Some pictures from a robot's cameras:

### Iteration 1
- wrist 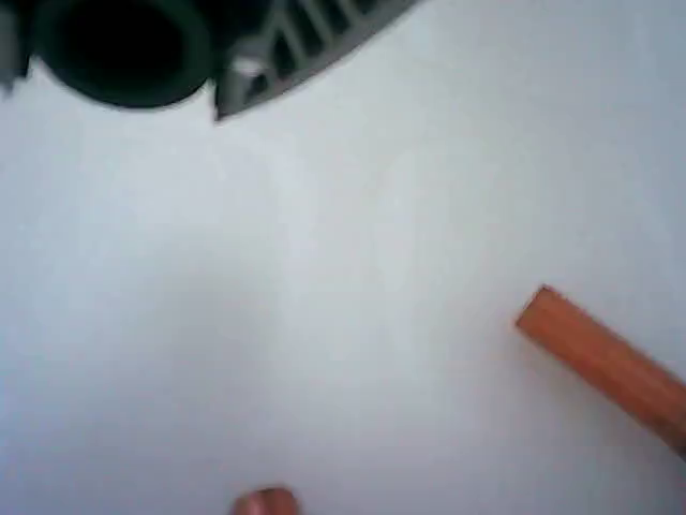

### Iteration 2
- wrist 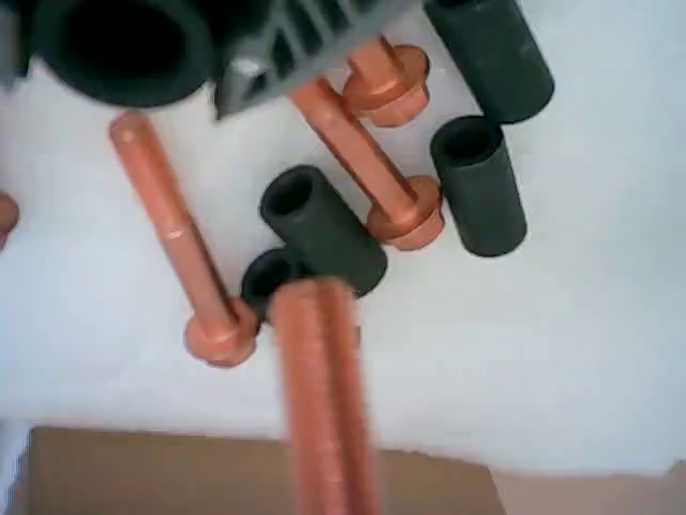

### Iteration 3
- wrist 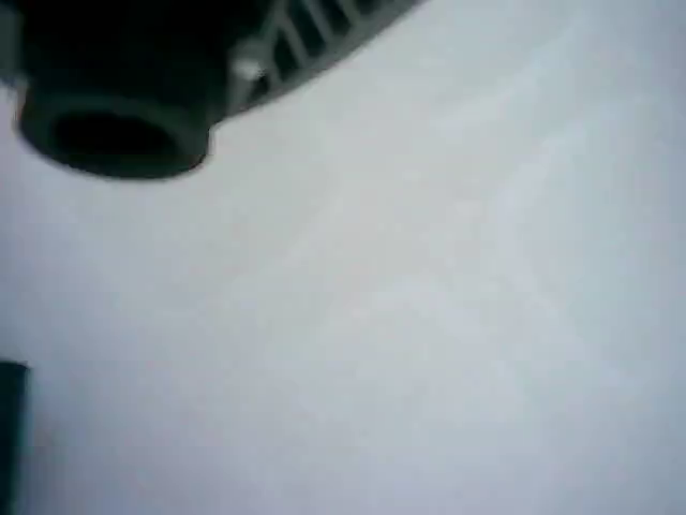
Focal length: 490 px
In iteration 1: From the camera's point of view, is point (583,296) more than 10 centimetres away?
yes

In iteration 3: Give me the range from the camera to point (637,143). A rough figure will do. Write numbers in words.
twenty-five centimetres

